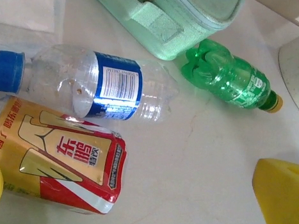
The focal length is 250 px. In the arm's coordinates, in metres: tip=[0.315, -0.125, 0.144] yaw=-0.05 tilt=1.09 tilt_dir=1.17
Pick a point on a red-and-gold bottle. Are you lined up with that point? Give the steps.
Red-and-gold bottle: pixel (54, 160)
Spot straight below the gripper: (56, 193)
Gap right in the image ≈ -0.006 m
Gap up in the image ≈ 0.018 m
Image right, in the arm's axes = (cos(yaw), sin(yaw)) = (cos(-0.05), sin(-0.05)) = (0.999, -0.050)
Image up, in the arm's axes = (-sin(yaw), cos(yaw)) = (0.050, 0.999)
Move = gap right · image right + gap up · image up = -0.006 · (0.999, -0.050) + 0.018 · (0.050, 0.999) = (-0.005, 0.018) m
Goal = tip + move = (0.315, -0.125) + (-0.005, 0.018) = (0.310, -0.107) m
Distance to move = √((-0.005)² + 0.018²) = 0.019 m
Lined up (within 0.02 m)? 0.019 < 0.02, so yes
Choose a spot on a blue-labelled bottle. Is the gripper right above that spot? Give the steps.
Blue-labelled bottle: pixel (90, 86)
Spot straight below the gripper: (56, 193)
Gap right in the image ≈ 0.015 m
Gap up in the image ≈ 0.075 m
Image right, in the arm's axes = (cos(yaw), sin(yaw)) = (cos(-0.05), sin(-0.05)) = (0.999, -0.050)
Image up, in the arm's axes = (-sin(yaw), cos(yaw)) = (0.050, 0.999)
Move = gap right · image right + gap up · image up = 0.015 · (0.999, -0.050) + 0.075 · (0.050, 0.999) = (0.019, 0.074) m
Goal = tip + move = (0.315, -0.125) + (0.019, 0.074) = (0.334, -0.051) m
Distance to move = √(0.019² + 0.074²) = 0.076 m
Lined up (within 0.02 m)? 0.076 ≥ 0.02, so no
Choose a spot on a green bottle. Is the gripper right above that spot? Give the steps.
Green bottle: pixel (231, 79)
Spot straight below the gripper: (56, 193)
Gap right in the image ≈ 0.199 m
Gap up in the image ≈ 0.137 m
Image right, in the arm's axes = (cos(yaw), sin(yaw)) = (cos(-0.05), sin(-0.05)) = (0.999, -0.050)
Image up, in the arm's axes = (-sin(yaw), cos(yaw)) = (0.050, 0.999)
Move = gap right · image right + gap up · image up = 0.199 · (0.999, -0.050) + 0.137 · (0.050, 0.999) = (0.206, 0.127) m
Goal = tip + move = (0.315, -0.125) + (0.206, 0.127) = (0.521, 0.002) m
Distance to move = √(0.206² + 0.127²) = 0.242 m
Lined up (within 0.02 m)? 0.242 ≥ 0.02, so no
